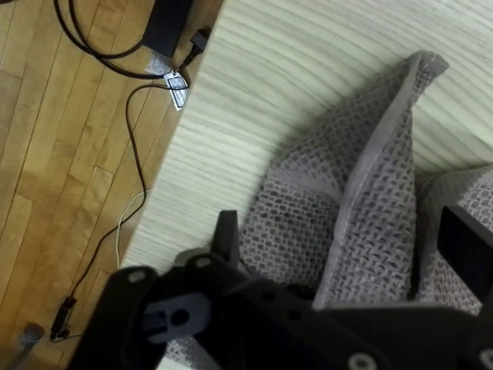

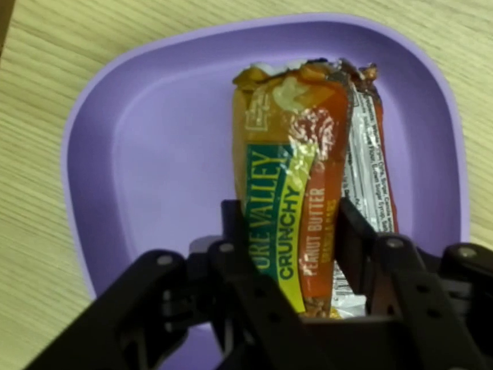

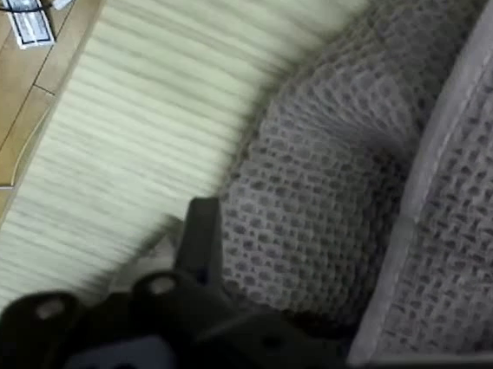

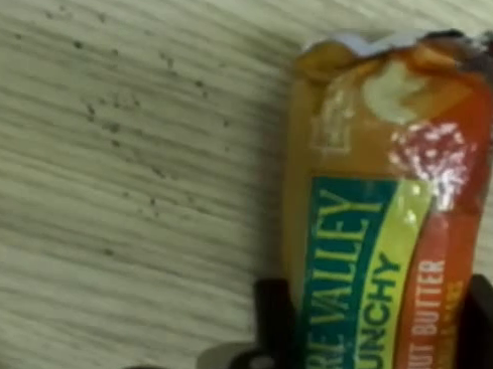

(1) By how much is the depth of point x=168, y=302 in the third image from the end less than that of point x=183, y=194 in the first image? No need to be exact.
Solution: 12 centimetres
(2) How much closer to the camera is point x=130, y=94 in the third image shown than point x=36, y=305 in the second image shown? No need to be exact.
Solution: 5 centimetres
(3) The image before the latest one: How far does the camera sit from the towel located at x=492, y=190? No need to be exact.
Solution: 16 centimetres
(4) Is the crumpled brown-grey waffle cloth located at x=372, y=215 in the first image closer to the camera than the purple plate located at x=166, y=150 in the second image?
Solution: yes
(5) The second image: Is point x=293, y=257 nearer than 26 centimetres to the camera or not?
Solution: yes
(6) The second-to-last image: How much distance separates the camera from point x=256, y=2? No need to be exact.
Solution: 20 centimetres
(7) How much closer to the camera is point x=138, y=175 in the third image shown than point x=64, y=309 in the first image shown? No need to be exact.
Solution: 100 centimetres
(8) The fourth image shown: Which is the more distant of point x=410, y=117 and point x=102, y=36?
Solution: point x=102, y=36
